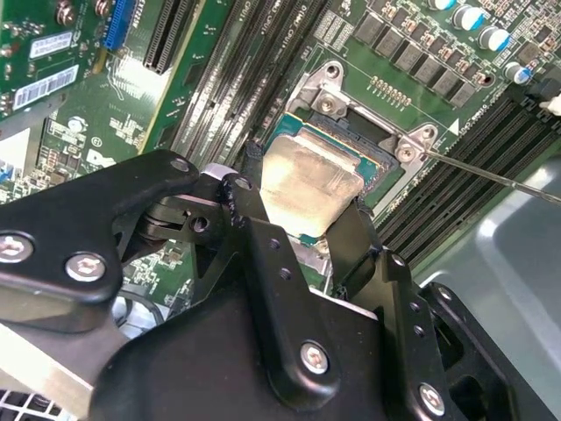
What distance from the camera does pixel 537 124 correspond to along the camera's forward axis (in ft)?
0.523

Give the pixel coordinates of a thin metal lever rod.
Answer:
(491, 174)

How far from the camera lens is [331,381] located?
0.195 feet

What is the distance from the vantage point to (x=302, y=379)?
5.7 centimetres

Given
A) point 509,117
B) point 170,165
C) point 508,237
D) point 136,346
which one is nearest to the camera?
point 136,346

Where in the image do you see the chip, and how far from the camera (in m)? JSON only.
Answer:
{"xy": [308, 183], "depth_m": 0.144}

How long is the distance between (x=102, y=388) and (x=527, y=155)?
0.197 metres

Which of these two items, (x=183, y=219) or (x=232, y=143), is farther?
(x=232, y=143)

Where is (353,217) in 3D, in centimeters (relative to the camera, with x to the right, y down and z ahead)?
(3.1, 0.3, 14.4)

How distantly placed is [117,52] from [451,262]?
0.205 m

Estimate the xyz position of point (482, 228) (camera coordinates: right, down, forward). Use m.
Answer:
(0.115, 0.011, 0.194)

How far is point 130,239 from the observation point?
0.308ft

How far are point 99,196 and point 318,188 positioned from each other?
0.089 meters

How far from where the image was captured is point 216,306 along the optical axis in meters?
0.070

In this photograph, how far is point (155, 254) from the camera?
21.7 centimetres

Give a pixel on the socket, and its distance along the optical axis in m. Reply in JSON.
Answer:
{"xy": [373, 132], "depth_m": 0.166}

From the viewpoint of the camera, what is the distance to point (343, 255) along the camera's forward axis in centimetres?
13.8

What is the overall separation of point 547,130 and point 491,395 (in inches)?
5.27

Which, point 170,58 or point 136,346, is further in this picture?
point 170,58

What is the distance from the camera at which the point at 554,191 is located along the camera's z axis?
6.72 inches
